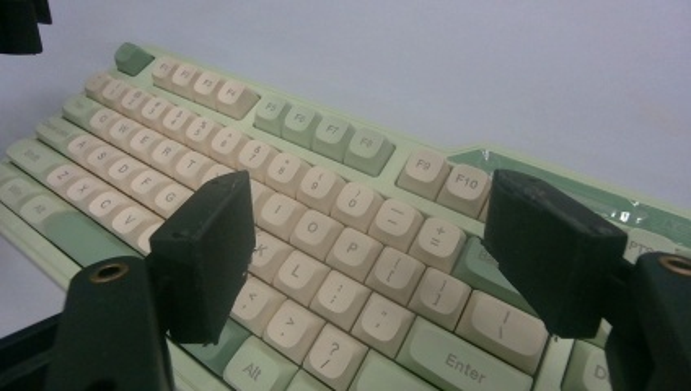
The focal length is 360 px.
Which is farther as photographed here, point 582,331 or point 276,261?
point 276,261

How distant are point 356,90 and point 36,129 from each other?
0.19 meters

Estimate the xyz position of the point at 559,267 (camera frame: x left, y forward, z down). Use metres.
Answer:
(-0.044, 0.072, 0.015)

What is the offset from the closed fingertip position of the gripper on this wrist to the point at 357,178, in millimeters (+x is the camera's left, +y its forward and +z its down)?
(3, 51, -14)

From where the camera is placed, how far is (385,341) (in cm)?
12.3

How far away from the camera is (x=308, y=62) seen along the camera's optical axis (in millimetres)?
263

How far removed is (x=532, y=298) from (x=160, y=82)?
0.738ft

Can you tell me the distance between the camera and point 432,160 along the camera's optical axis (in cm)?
15.2

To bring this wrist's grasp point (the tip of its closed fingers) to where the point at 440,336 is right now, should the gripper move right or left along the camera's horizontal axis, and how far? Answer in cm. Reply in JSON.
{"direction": "right", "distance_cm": 2.4}

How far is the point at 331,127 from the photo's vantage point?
0.554 feet

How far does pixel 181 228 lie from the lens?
0.07m

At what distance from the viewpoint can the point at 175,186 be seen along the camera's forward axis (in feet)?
0.56

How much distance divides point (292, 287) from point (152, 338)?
0.09m

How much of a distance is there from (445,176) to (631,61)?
6.96 inches

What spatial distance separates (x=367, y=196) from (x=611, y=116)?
16.1cm

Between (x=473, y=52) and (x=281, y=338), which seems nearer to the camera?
(x=281, y=338)

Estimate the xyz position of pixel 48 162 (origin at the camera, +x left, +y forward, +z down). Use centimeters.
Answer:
(16.2, 19.2, -1.8)

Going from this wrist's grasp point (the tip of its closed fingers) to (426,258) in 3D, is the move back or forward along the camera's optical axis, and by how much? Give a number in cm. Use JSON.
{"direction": "forward", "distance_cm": 2.4}

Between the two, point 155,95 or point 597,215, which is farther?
point 155,95

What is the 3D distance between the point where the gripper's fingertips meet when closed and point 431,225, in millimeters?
37

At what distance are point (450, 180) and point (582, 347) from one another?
7.2cm

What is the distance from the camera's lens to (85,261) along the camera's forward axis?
159 mm

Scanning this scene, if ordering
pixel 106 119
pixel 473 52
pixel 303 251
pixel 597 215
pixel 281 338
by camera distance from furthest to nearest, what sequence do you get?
1. pixel 473 52
2. pixel 106 119
3. pixel 303 251
4. pixel 281 338
5. pixel 597 215

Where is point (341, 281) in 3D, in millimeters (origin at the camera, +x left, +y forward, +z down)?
(1, 137, 33)

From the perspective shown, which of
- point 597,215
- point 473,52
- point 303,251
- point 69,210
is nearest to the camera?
point 597,215

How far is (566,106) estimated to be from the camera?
0.692 ft

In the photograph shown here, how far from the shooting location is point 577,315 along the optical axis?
0.07 metres
